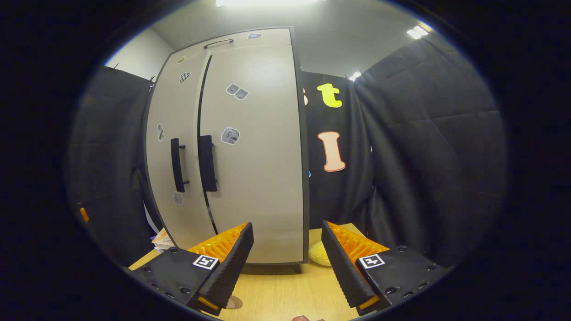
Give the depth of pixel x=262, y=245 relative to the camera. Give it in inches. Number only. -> 14.1
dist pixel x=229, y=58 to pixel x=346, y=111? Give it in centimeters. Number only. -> 102.8
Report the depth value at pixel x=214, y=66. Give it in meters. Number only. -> 0.281
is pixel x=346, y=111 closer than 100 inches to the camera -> Yep.
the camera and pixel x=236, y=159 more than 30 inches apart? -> Nope.
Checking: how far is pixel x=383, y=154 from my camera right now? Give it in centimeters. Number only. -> 85.0
